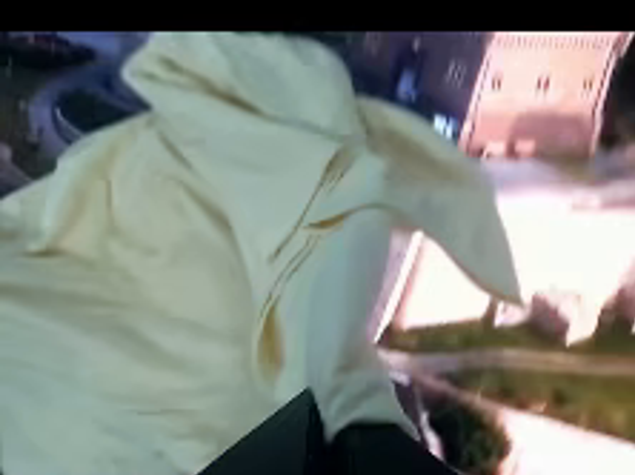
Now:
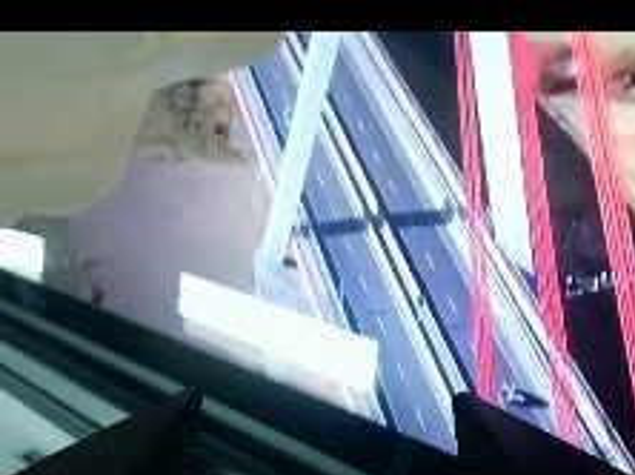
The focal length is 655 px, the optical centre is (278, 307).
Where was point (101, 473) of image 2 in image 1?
on the gripper
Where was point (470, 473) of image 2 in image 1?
on the gripper
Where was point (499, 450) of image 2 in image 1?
on the gripper
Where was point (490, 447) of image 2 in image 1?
on the gripper
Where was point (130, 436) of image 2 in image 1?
on the gripper
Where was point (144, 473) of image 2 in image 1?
on the gripper
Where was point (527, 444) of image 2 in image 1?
on the gripper
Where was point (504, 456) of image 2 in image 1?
on the gripper
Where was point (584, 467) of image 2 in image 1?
on the gripper
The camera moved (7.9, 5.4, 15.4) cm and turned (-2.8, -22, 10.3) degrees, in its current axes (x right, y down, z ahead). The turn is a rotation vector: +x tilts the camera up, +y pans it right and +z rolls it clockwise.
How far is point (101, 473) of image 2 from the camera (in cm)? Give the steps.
Match in image 1: it moves with the camera, so can't triangulate
Estimated depth ≈ 11.3 cm
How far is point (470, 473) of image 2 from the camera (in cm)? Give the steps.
Match in image 1: it moves with the camera, so can't triangulate
Estimated depth ≈ 15.6 cm
